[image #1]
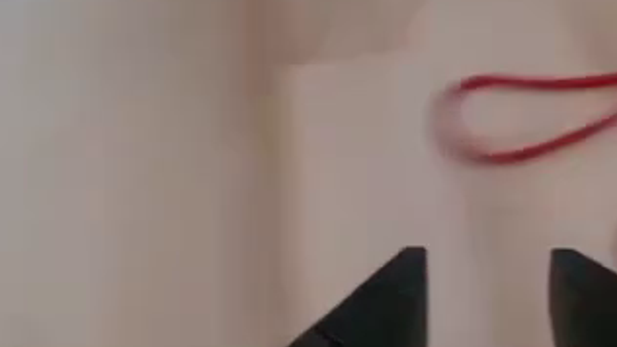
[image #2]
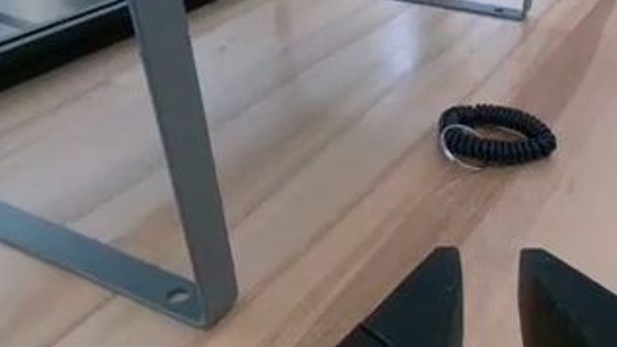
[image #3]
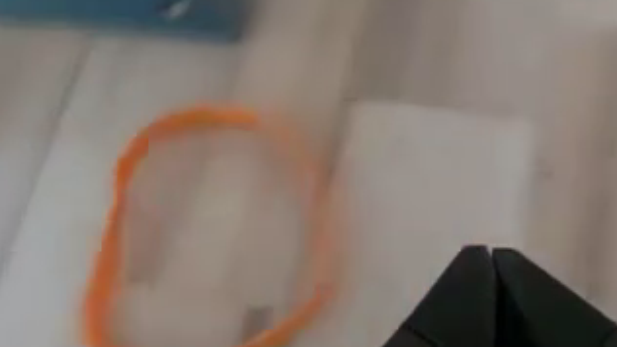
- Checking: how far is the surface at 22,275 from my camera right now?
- Approximately 0.157 m.
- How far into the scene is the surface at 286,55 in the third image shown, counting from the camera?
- Approximately 0.156 m.
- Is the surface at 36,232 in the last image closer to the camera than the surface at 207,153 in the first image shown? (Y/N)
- Y.
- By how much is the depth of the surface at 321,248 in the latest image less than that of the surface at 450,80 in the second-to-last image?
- 0.209 m.
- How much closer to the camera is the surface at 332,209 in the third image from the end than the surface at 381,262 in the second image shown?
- 0.061 m.
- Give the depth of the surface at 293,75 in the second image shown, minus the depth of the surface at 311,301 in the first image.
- 0.212 m.
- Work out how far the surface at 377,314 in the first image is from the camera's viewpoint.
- Approximately 0.078 m.
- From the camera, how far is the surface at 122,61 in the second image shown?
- Approximately 0.403 m.
